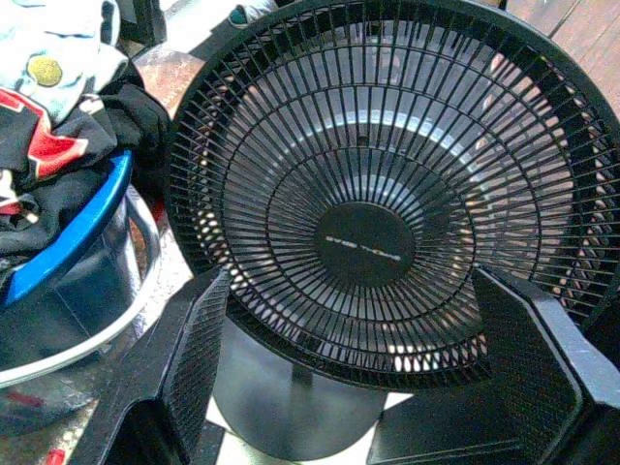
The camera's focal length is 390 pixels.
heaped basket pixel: x=68, y=232
